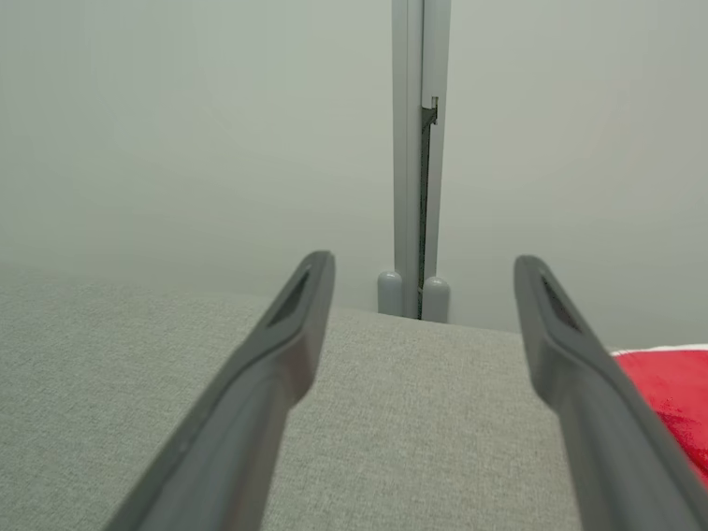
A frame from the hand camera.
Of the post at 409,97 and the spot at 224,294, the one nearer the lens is the spot at 224,294.
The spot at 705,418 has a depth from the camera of 192 millimeters.
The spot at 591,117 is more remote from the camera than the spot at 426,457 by 222 millimeters.
